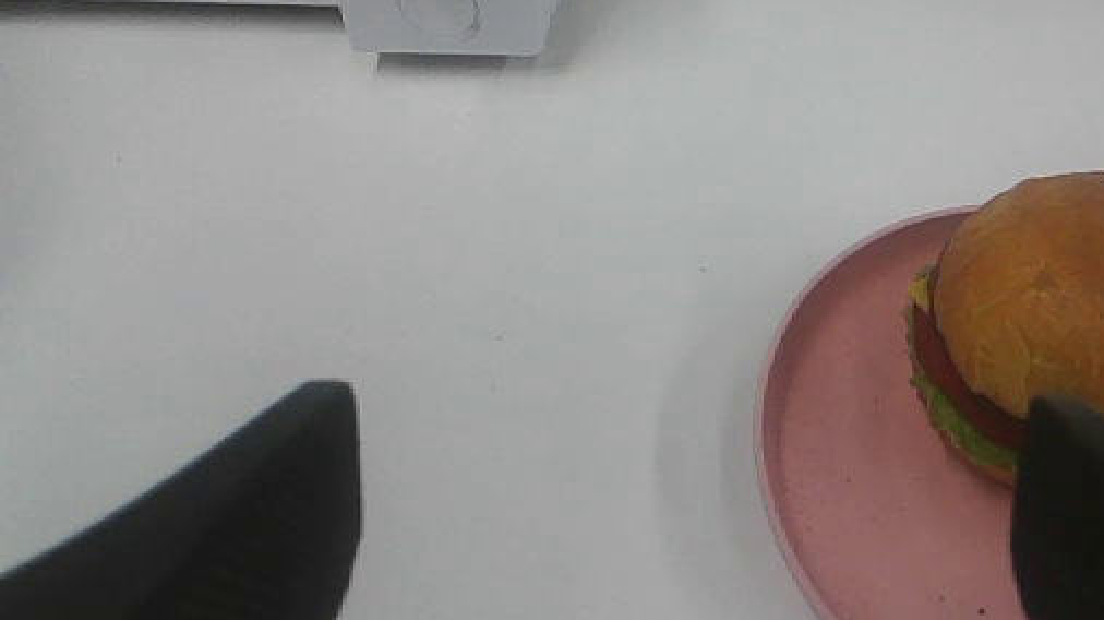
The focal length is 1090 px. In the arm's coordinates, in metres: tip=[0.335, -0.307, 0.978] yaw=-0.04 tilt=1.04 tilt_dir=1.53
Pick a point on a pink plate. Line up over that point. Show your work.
Pink plate: pixel (873, 505)
Where the gripper would land: below the image
Offset right in the image ≈ 0.065 m
Offset up in the image ≈ 0.091 m
Image right, in the arm's axes = (cos(yaw), sin(yaw)) = (cos(-0.04), sin(-0.04)) = (0.999, -0.040)
Image up, in the arm's axes = (-sin(yaw), cos(yaw)) = (0.040, 0.999)
Move = offset right * image right + offset up * image up = 0.065 * (0.999, -0.040) + 0.091 * (0.040, 0.999) = (0.069, 0.088) m
Target = tip + move = (0.335, -0.307) + (0.069, 0.088) = (0.404, -0.219) m
Distance to move = sqrt(0.069^2 + 0.088^2) = 0.112 m
Lined up already (within 0.02 m)? 0.112 >= 0.02, so no
